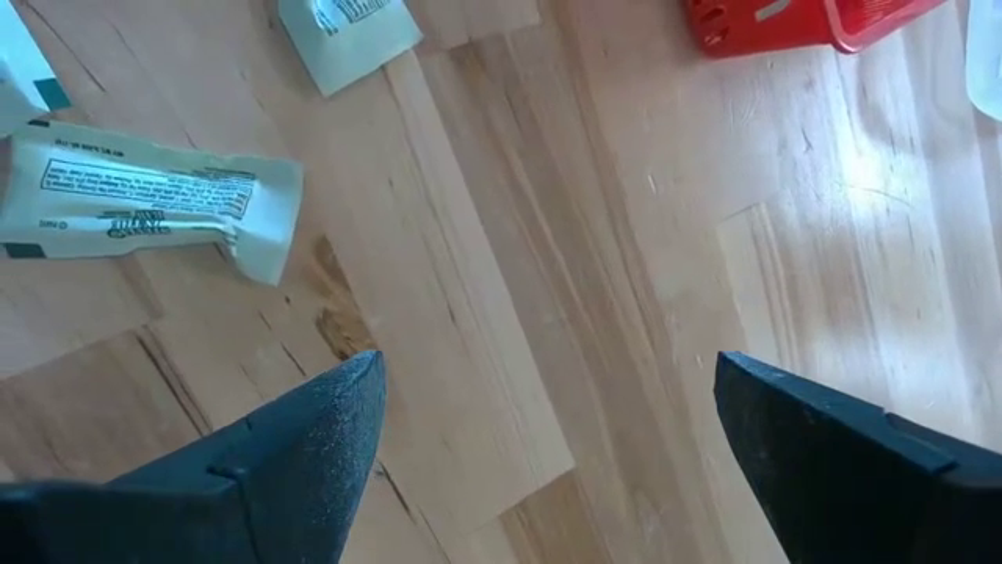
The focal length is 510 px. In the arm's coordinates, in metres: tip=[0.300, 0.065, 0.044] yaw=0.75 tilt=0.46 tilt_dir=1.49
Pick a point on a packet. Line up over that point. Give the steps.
Packet: pixel (113, 195)
Going straight down, the gripper lands at: (478, 333)
Gap right in the picture ≈ -0.093 m
Gap up in the picture ≈ 0.039 m
Picture right, in the arm's axes = (cos(yaw), sin(yaw)) = (cos(0.75), sin(0.75)) = (0.732, 0.682)
Picture up, in the arm's axes = (-sin(yaw), cos(yaw)) = (-0.682, 0.732)
Move = gap right * picture right + gap up * picture up = -0.093 * (0.732, 0.682) + 0.039 * (-0.682, 0.732) = (-0.095, -0.035) m
New position = tip + move = (0.300, 0.065) + (-0.095, -0.035) = (0.205, 0.030) m
Distance to move = sqrt((-0.095)^2 + (-0.035)^2) = 0.101 m
Lined up to begin with (within 0.02 m)? 0.101 >= 0.02, so no
